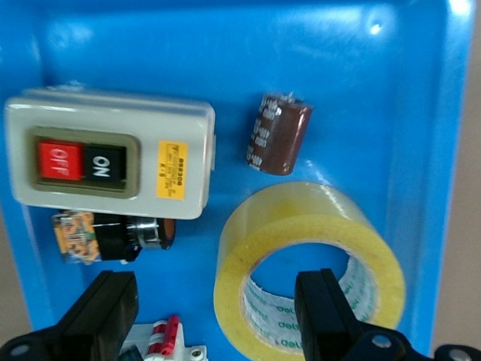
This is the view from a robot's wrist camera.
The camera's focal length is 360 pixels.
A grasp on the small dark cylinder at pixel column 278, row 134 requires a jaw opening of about 2.9 cm.
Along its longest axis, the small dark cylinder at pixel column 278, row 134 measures 4.6 cm.
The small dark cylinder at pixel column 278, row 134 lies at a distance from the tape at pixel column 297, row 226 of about 5.2 cm.
